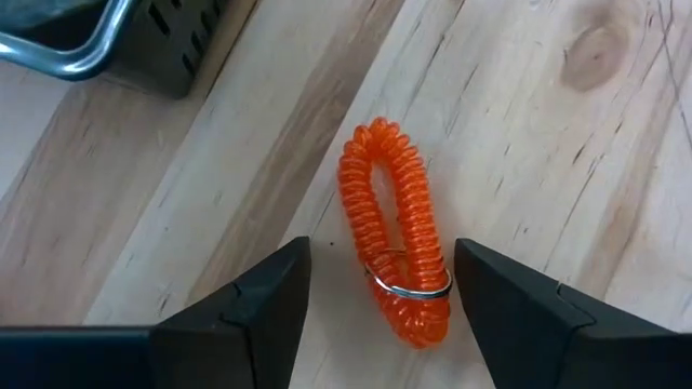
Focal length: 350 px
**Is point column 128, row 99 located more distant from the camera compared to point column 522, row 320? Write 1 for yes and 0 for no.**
1

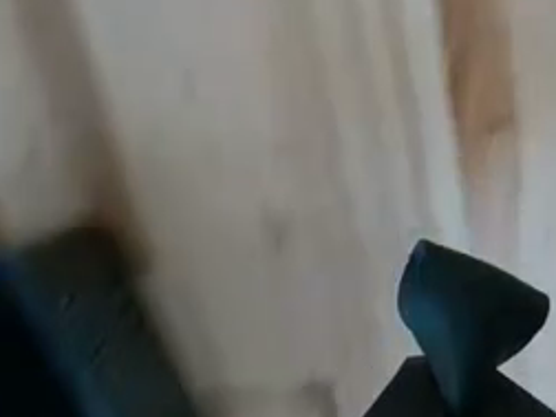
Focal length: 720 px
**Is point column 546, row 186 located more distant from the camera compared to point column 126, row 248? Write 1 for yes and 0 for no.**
0

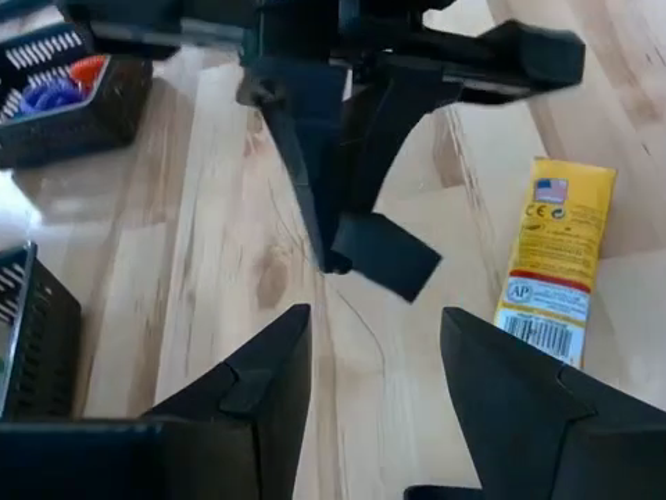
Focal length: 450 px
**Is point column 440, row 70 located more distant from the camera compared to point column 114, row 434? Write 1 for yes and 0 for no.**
1

